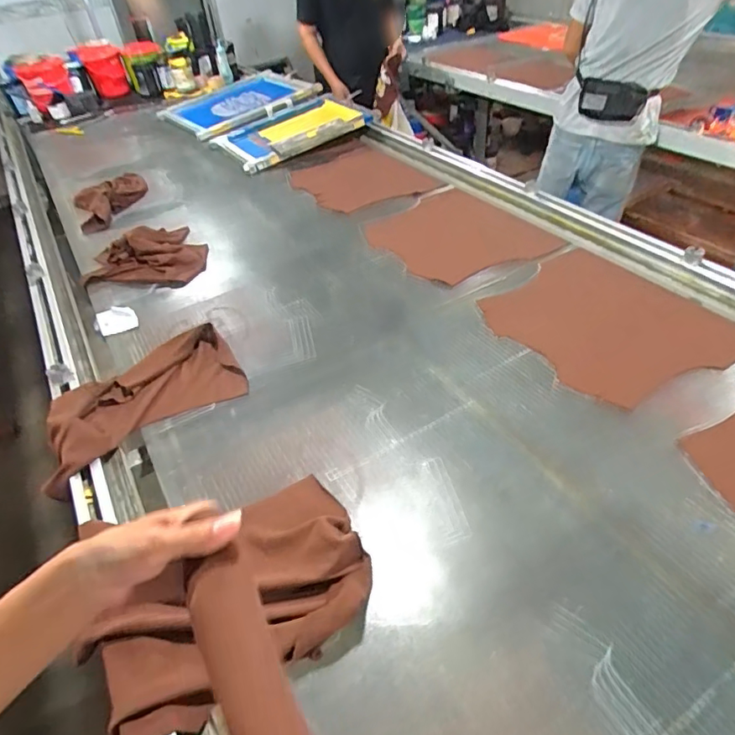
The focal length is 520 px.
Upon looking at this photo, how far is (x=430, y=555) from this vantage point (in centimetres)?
73.9

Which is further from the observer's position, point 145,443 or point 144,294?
point 144,294

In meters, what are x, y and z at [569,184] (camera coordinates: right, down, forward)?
(0.816, -0.741, 2.122)

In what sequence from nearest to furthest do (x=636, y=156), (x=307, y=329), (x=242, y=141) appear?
1. (x=307, y=329)
2. (x=636, y=156)
3. (x=242, y=141)

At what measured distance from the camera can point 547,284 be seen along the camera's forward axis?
3.888ft

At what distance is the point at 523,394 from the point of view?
0.947m

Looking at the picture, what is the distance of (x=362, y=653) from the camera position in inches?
25.52

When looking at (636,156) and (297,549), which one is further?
(636,156)

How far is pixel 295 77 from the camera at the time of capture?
2280 millimetres

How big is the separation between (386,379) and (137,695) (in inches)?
24.45

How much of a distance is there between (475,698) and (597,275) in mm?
886

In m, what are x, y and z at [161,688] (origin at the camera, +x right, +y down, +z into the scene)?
(-0.240, 0.374, 0.612)

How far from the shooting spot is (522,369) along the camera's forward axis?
1006 millimetres

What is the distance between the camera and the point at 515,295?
3.907ft

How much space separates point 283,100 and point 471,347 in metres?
1.687

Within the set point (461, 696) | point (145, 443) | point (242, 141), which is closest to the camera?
point (461, 696)

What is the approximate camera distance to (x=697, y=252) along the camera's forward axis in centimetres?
120.1

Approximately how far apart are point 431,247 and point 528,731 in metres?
1.311

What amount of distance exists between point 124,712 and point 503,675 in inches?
17.21

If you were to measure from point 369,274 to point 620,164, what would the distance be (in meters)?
1.216

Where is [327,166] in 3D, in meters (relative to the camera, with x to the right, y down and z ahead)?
(-0.139, -0.700, 1.828)

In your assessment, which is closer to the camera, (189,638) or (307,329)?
(189,638)

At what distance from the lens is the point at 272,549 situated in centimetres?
74.6
